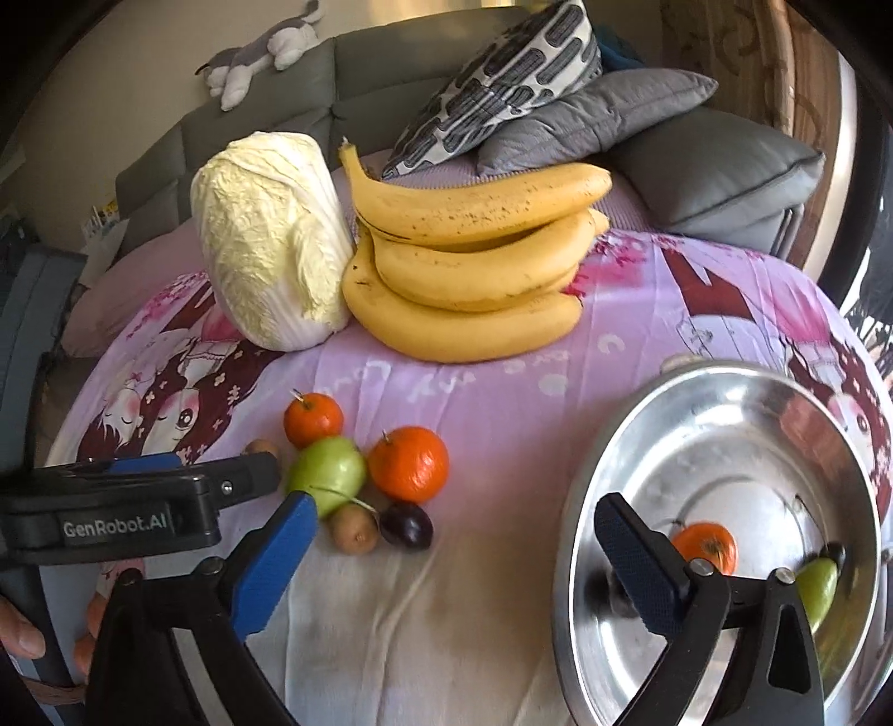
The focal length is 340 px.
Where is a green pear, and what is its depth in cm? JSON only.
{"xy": [330, 472], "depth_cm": 16.0}
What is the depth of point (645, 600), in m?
0.069
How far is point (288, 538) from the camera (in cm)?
8.6
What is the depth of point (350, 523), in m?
0.154
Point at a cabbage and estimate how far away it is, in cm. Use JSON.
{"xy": [268, 240], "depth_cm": 16.4}
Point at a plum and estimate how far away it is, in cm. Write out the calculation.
Pixel: (411, 525)
Endpoints: (379, 514), (433, 536)
Apparent size = sqrt((433 - 379)**2 + (536 - 514)**2) = 58 px
True size ~ 2.7 cm
Distance from the camera = focal length * true size / apparent size = 340 * 2.7 / 58 = 15.8 cm
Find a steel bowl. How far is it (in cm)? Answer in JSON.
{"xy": [614, 447], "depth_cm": 14.5}
